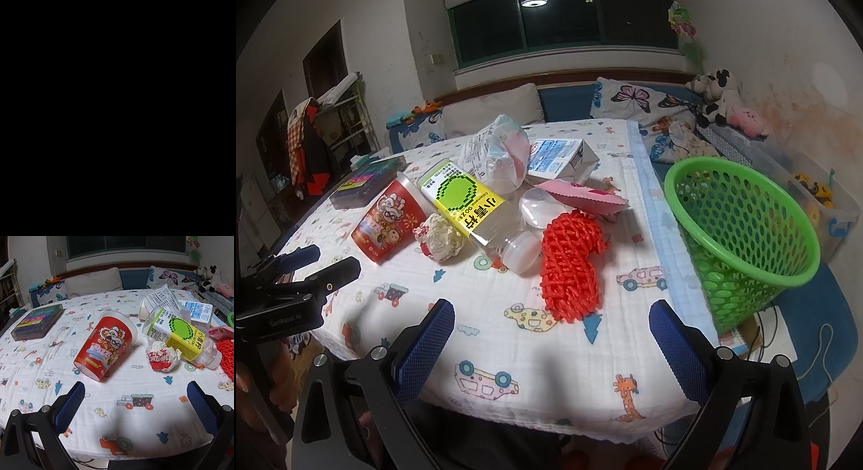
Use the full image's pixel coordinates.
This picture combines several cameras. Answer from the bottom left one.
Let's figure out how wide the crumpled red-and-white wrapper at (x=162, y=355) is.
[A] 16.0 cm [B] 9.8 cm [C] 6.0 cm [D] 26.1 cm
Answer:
C
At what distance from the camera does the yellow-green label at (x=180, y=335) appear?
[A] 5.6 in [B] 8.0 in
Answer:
B
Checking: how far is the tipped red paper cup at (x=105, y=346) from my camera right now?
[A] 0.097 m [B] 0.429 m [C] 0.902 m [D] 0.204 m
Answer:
D
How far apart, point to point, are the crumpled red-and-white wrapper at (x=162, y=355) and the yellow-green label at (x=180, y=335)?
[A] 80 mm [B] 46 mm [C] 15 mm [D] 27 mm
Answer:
B
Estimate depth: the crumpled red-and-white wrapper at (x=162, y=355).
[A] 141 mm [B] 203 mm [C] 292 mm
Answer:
B
